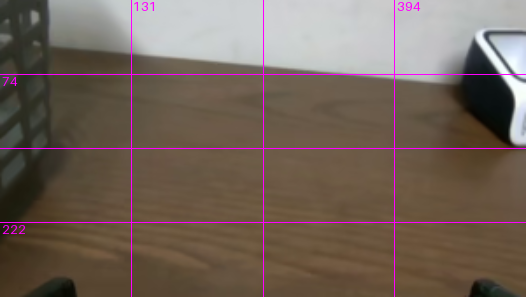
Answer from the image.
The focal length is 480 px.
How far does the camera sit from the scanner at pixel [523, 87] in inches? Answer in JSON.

{"result_in": 18.3}

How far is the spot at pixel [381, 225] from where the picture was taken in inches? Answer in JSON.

{"result_in": 14.6}

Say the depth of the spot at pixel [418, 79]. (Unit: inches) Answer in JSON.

{"result_in": 24.3}

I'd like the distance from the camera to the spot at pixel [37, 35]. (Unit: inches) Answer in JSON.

{"result_in": 11.9}

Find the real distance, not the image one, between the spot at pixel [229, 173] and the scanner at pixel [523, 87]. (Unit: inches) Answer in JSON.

{"result_in": 12.0}

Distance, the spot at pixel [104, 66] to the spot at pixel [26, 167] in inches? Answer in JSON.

{"result_in": 10.9}

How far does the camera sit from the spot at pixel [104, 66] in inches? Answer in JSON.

{"result_in": 22.9}

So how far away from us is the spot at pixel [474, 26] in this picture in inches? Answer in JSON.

{"result_in": 22.7}

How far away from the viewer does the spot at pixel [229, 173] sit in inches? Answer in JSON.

{"result_in": 16.3}

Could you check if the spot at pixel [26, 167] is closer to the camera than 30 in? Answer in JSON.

{"result": true}

